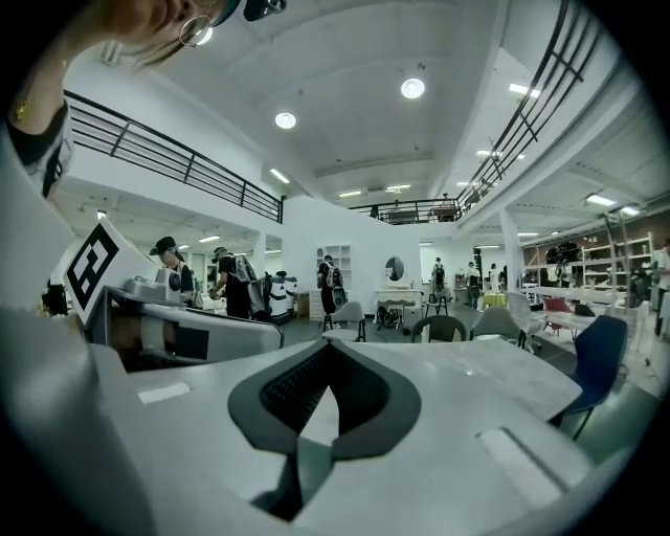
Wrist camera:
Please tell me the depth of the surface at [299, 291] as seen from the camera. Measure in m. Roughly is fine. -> 4.2 metres.
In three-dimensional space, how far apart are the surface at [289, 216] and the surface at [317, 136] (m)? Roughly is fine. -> 3.0 metres.
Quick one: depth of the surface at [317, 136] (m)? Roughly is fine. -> 4.6 metres.
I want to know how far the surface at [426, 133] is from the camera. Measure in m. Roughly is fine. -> 3.9 metres.
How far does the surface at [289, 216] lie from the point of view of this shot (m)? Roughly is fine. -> 4.7 metres.
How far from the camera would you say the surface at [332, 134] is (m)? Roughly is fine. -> 4.5 metres.
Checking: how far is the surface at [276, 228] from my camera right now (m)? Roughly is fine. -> 4.6 metres.
